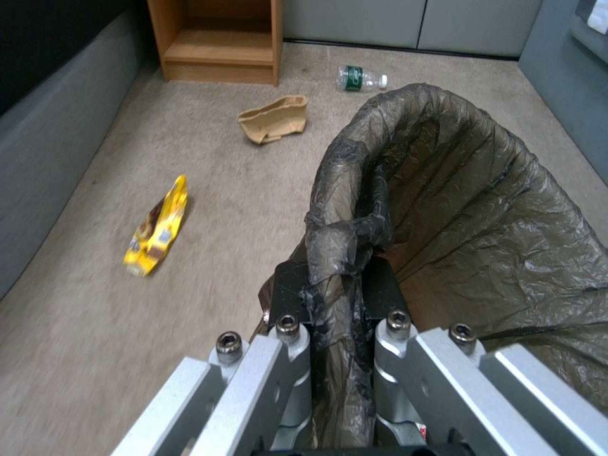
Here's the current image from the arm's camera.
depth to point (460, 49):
127.7 cm
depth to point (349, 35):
127.9 cm
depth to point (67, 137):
74.3 cm
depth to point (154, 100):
100.8 cm
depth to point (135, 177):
79.7 cm
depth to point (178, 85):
106.7 cm
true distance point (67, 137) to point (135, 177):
16.3 cm
